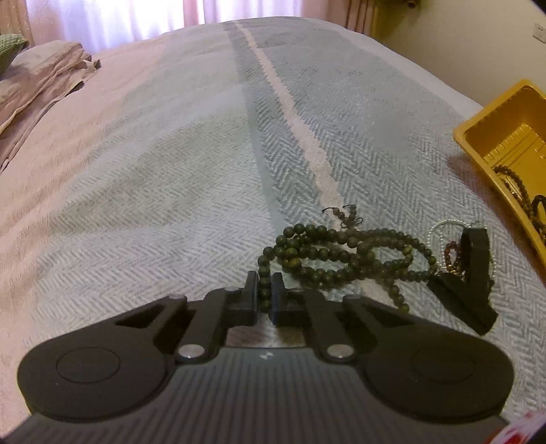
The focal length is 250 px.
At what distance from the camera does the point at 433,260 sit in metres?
0.181

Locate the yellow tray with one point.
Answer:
(495, 106)

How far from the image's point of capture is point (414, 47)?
129.2cm

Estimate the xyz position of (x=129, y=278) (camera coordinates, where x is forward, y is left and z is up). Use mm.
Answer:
(160, 99, -45)

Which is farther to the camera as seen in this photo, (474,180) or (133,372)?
(474,180)

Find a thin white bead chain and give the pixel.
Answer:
(439, 232)

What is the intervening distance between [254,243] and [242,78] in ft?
1.155

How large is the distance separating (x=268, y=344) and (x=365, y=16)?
2086mm

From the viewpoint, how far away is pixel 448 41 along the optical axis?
3.249ft

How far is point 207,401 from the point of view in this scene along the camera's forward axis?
42mm

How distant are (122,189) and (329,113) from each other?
0.920ft

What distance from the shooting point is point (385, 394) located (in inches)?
1.60

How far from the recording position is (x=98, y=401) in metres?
0.034

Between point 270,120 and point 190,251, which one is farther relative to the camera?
point 270,120

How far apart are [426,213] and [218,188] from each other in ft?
0.685

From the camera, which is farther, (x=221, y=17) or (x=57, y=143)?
(x=221, y=17)

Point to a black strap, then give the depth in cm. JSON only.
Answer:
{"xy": [474, 273], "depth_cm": 16.2}

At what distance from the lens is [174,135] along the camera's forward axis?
28.2 centimetres

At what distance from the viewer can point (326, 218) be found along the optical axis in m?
0.212

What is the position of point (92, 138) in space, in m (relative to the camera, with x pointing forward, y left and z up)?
(0.289, 0.249, 0.111)

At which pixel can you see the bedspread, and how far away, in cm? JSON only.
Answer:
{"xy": [171, 171], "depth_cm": 24.0}
